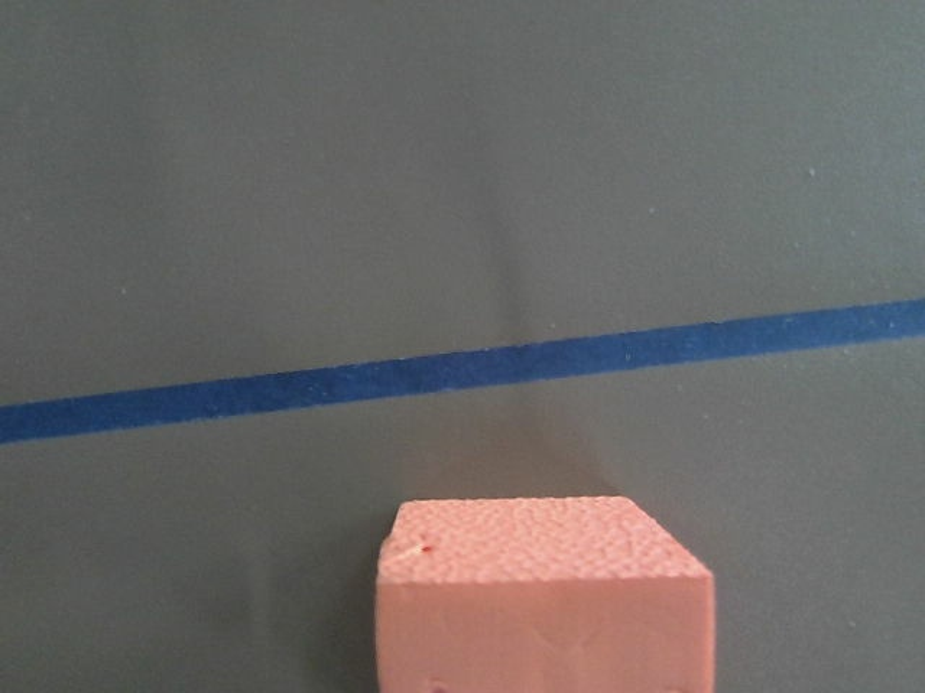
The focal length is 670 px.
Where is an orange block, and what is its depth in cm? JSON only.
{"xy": [509, 595], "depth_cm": 11.5}
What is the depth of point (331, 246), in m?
0.175
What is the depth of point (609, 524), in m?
0.147
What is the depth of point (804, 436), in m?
0.175
